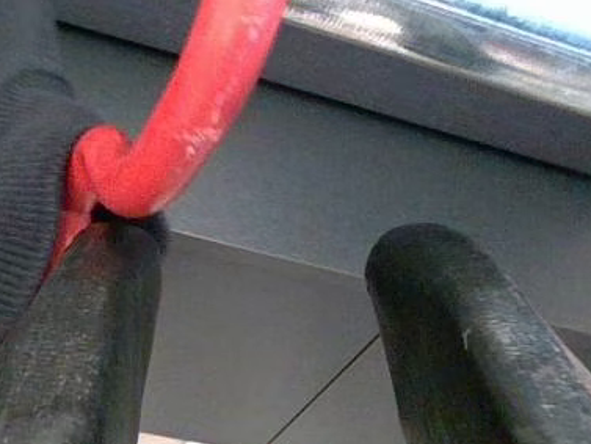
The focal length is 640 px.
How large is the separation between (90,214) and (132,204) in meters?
0.013

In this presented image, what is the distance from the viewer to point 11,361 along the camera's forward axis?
0.191ft

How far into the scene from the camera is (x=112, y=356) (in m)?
0.062

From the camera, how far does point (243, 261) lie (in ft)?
1.270

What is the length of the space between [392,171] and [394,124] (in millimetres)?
53

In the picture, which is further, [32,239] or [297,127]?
[297,127]

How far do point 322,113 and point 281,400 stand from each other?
24.6 centimetres

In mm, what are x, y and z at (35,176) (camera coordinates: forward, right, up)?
(88, -38, 7)

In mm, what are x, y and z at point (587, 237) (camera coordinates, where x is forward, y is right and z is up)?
(499, 215, -12)

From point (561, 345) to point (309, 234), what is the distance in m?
0.335

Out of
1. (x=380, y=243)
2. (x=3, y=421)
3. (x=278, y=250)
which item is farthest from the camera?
(x=278, y=250)

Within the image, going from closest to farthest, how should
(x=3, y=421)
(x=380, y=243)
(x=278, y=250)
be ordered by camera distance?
(x=3, y=421)
(x=380, y=243)
(x=278, y=250)

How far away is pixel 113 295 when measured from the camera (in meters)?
0.069

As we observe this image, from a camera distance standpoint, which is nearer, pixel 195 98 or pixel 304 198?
pixel 195 98

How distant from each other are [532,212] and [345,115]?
0.155 m

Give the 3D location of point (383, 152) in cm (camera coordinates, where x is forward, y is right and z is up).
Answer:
(47.5, 6.3, 5.0)

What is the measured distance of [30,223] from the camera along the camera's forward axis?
8.7 centimetres

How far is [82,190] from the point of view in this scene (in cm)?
8.8

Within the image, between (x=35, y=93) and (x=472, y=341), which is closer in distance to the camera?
(x=472, y=341)

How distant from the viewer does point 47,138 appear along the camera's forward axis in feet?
0.297

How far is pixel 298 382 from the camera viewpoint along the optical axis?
51.2cm

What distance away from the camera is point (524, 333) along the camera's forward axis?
68 millimetres

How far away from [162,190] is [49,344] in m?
0.024
